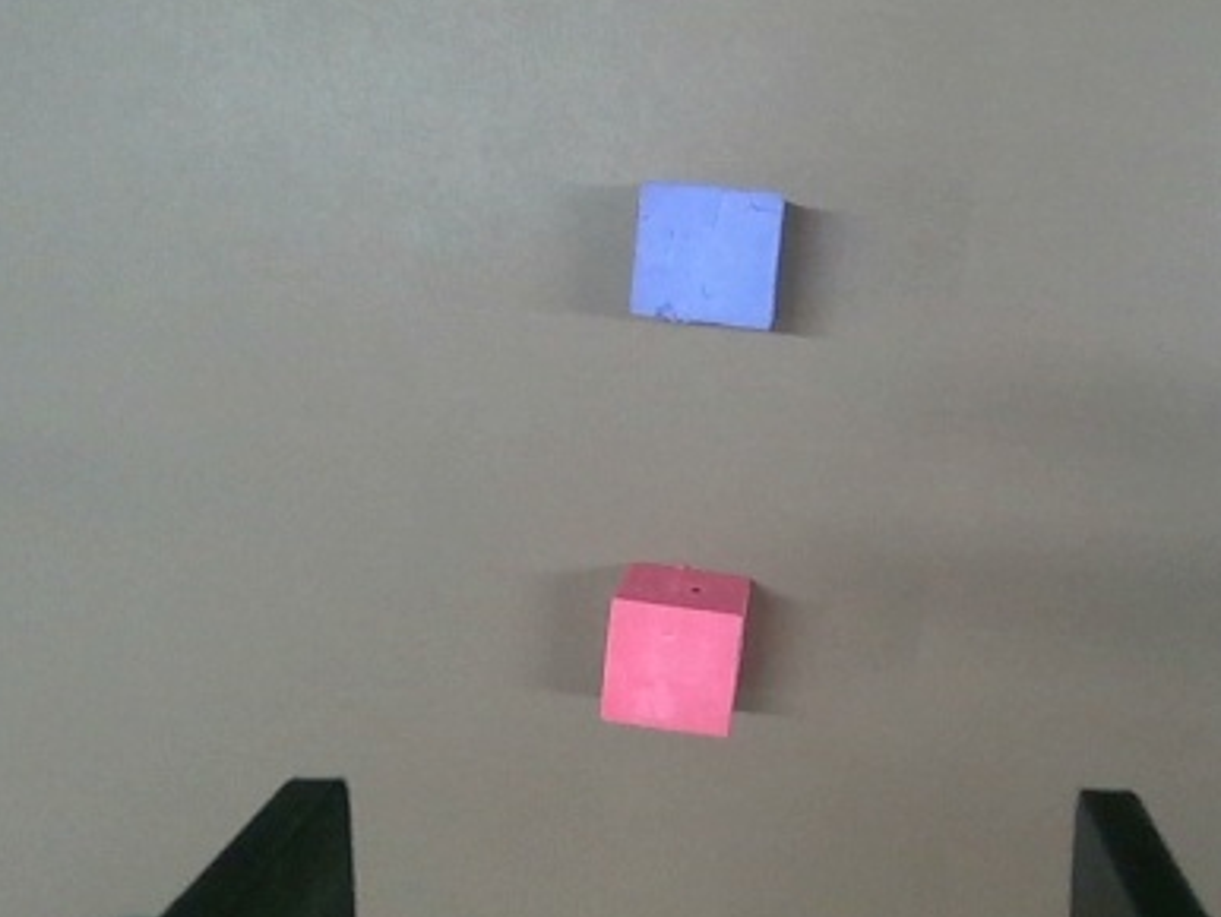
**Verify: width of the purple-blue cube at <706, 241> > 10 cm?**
No

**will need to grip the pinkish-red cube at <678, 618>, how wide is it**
5.9 cm

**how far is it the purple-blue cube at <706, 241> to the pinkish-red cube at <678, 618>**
16.9 cm

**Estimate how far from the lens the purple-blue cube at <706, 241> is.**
53.0 cm

